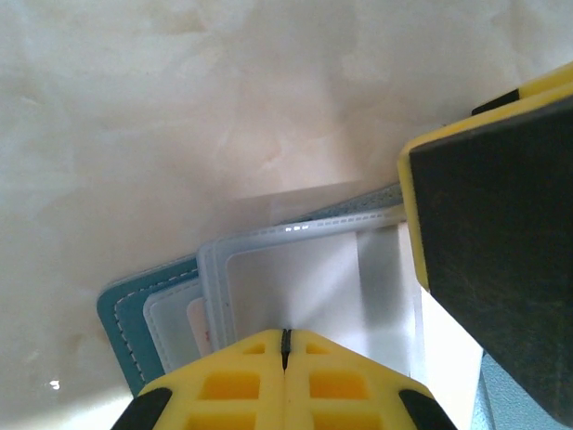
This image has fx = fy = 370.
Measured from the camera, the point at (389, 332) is 107 millimetres away.
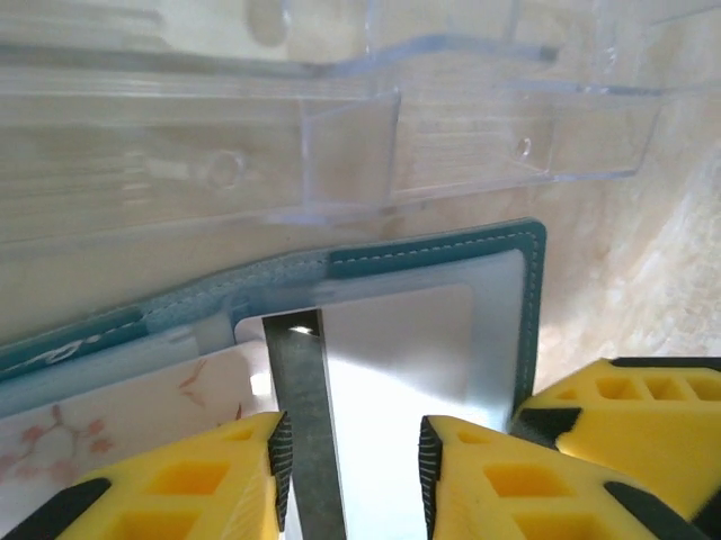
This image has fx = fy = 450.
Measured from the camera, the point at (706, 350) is 384 millimetres away.
